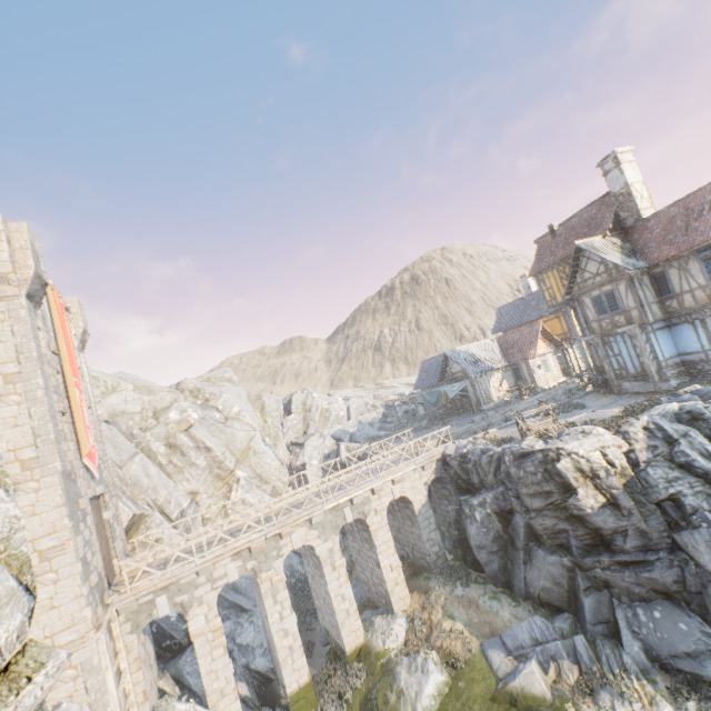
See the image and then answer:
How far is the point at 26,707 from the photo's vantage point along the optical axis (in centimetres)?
535

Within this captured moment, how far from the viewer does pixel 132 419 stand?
29.7 metres

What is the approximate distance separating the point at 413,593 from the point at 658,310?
2103cm

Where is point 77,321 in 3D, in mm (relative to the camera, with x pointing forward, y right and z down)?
(19703, -15424, -1878)

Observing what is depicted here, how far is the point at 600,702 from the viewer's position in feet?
38.0

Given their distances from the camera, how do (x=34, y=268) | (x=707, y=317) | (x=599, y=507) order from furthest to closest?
(x=707, y=317) > (x=599, y=507) > (x=34, y=268)

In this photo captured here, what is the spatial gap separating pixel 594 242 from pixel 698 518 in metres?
16.4

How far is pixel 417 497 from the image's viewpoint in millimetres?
20734

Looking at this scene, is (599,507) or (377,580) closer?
(599,507)

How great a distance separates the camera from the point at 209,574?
15.5m

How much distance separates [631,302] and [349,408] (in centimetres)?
3071

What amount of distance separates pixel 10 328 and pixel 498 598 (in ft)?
76.7

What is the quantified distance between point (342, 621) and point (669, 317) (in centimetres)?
2443

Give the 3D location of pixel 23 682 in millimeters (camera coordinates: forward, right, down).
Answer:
(5531, -5160, 5090)

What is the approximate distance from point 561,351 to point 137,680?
1582 inches

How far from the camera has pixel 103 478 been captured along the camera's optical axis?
18.2m

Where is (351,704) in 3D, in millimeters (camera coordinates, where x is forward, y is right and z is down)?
(15125, -165, 14865)

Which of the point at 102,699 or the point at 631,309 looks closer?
the point at 102,699

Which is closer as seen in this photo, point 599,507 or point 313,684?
point 599,507

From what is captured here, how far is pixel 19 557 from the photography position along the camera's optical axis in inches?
252

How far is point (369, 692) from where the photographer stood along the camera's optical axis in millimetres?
15234

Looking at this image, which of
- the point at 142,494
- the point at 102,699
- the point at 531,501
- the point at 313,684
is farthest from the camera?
the point at 142,494

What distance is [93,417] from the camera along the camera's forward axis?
1938 cm
